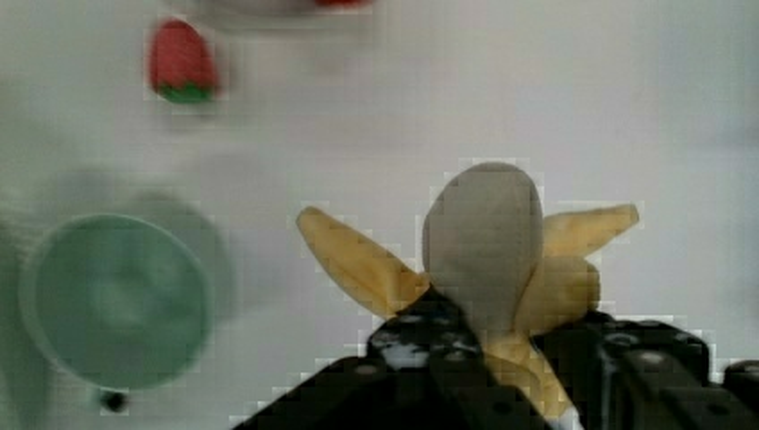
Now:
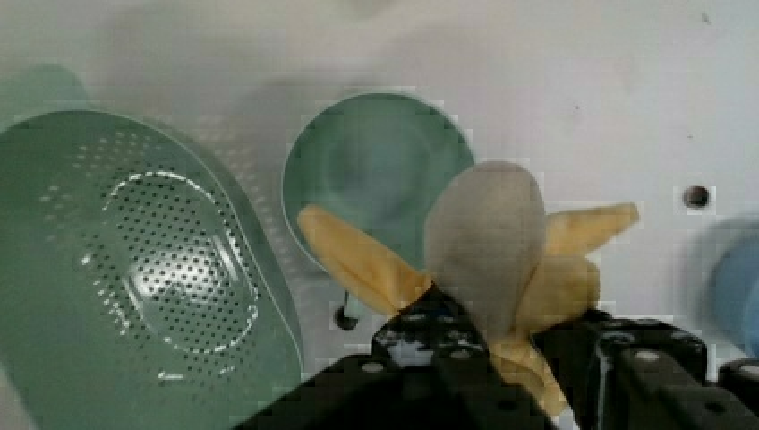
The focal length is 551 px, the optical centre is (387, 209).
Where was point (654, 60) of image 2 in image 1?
out of view
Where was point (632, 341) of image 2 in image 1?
on the gripper
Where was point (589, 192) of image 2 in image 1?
out of view
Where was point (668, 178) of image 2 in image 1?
out of view
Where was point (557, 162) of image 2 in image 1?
out of view
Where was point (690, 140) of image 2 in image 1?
out of view
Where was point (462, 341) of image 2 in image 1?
on the gripper
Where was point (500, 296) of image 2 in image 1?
moved
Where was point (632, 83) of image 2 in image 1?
out of view
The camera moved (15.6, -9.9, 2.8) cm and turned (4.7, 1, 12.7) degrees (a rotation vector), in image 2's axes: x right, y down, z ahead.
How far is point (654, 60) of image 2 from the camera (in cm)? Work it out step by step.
In image 1: out of view, so can't triangulate
Depth by eye ≈ 41.0 cm
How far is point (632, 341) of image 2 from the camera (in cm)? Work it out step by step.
In image 1: it moves with the camera, so can't triangulate
Depth by eye ≈ 12.5 cm
